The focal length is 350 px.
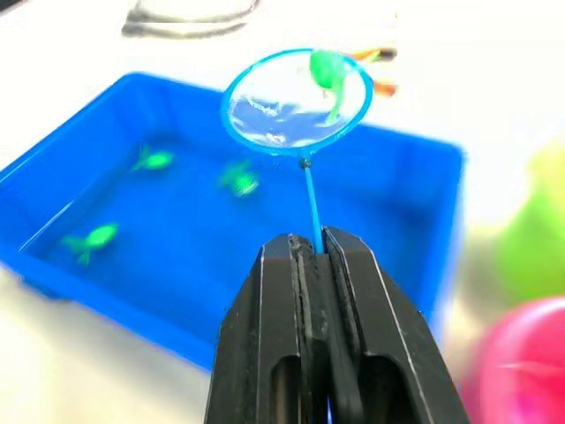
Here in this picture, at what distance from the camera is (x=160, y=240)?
0.884 feet

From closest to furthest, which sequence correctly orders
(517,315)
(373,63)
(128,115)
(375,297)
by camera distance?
(375,297), (517,315), (128,115), (373,63)

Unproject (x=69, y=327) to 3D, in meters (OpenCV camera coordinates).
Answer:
(-0.147, 0.081, 0.238)

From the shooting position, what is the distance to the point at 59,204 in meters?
0.27

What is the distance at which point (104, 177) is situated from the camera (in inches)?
11.66

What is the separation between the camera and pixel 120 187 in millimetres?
307

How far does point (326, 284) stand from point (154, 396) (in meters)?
0.19

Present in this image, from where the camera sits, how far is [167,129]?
0.34m

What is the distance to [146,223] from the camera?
0.28 meters

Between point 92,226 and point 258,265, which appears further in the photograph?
point 92,226

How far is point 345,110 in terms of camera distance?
0.579 feet

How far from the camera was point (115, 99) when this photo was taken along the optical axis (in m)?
0.29

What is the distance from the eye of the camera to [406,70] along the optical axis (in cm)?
43.6

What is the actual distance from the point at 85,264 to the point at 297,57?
21.3 cm

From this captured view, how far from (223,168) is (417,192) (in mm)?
161

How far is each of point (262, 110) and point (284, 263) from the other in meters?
0.13

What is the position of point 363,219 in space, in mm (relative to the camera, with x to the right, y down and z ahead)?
(61, 7, 262)

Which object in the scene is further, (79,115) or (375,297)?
(79,115)

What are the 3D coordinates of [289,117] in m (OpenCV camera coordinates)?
(0.004, -0.048, 0.180)

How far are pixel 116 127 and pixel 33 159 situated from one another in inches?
2.79

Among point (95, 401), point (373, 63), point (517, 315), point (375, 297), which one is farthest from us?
point (373, 63)

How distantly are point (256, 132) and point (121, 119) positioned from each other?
0.17m

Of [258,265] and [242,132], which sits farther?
[242,132]
